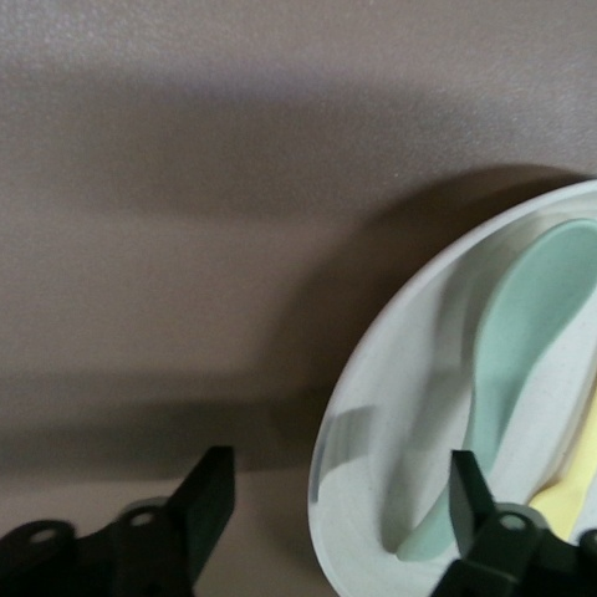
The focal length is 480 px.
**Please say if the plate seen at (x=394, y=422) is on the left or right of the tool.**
Right.

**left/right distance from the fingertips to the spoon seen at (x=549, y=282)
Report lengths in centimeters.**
Right: 6.8 centimetres.

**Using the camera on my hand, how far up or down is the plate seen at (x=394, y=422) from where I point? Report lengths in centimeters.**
Up: 1.8 centimetres.

